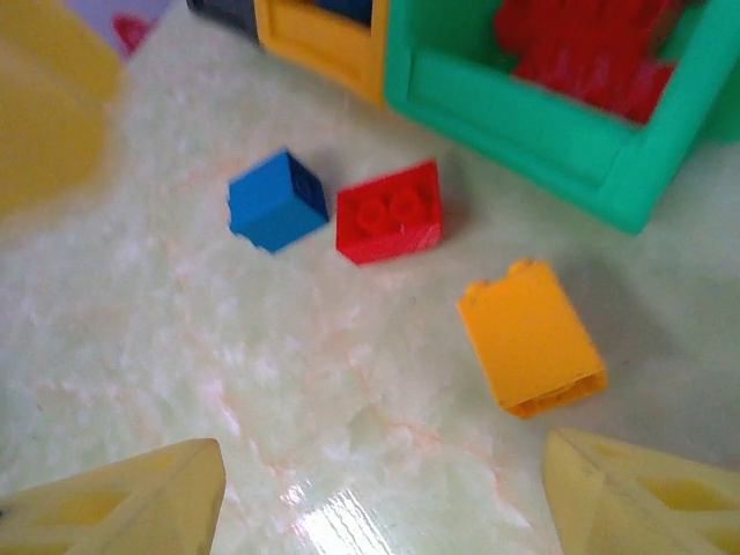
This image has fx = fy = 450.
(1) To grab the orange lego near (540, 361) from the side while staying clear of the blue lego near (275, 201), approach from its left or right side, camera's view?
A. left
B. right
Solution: B.
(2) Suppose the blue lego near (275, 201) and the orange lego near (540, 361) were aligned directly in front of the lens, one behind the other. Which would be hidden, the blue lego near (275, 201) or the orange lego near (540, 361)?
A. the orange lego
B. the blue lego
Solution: B.
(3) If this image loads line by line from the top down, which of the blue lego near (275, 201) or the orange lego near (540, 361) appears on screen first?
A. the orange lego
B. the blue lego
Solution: B.
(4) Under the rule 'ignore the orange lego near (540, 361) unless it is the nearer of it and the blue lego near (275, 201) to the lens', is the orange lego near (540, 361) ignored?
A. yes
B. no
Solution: B.
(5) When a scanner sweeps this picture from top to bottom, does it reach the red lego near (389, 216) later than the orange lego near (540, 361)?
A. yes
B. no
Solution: B.
